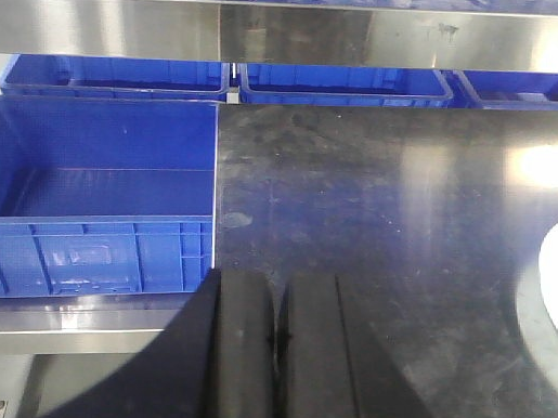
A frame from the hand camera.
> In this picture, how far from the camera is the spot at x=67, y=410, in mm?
67 mm
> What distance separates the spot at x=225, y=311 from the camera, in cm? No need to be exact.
10 cm
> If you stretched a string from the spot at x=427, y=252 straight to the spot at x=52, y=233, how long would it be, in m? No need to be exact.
0.54 m
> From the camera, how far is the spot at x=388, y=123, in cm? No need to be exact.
52 cm
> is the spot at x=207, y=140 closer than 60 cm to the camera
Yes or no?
No
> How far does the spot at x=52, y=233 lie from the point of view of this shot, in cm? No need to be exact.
74 cm
